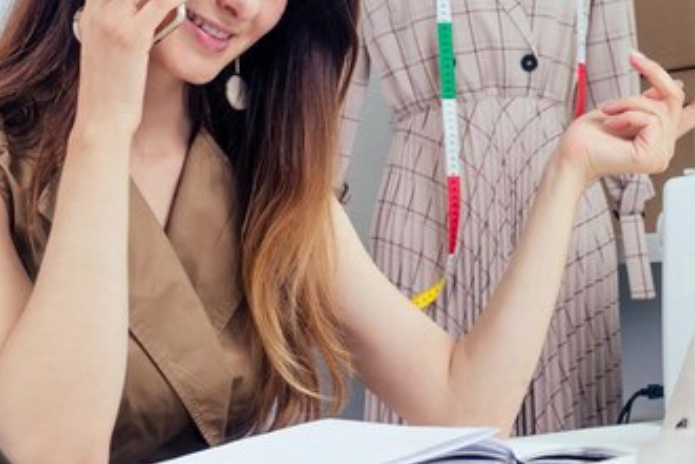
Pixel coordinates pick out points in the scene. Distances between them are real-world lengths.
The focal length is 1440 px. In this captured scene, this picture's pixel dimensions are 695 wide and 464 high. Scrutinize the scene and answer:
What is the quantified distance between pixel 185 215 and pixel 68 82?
19cm

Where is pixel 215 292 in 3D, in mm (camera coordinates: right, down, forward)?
(-140, 64, 1550)

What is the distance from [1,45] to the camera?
61.0 inches

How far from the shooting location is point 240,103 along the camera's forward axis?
5.52ft

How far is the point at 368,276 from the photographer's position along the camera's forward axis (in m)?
1.71

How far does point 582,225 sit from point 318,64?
1.04 meters

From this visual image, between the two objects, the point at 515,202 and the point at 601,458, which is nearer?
the point at 601,458

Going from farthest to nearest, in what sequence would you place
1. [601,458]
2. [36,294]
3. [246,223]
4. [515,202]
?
1. [515,202]
2. [246,223]
3. [36,294]
4. [601,458]

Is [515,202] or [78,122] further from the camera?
[515,202]

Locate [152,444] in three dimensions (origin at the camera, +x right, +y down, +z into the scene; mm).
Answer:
(-195, 212, 1468)

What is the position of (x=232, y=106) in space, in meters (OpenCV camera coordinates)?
(-0.13, -0.15, 1.68)

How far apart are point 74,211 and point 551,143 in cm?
140

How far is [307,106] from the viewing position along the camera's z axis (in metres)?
1.68

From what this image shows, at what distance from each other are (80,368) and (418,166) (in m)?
1.40

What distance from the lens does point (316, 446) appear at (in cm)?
107

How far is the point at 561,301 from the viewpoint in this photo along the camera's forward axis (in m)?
2.59

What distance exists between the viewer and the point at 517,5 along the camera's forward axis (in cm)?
259

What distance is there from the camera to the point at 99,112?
1337 millimetres

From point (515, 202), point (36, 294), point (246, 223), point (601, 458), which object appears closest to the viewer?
point (601, 458)

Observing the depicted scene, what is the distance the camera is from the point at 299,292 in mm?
1598

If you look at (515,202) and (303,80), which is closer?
(303,80)

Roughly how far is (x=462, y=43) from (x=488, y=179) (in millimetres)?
253

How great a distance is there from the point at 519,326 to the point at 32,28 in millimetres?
630
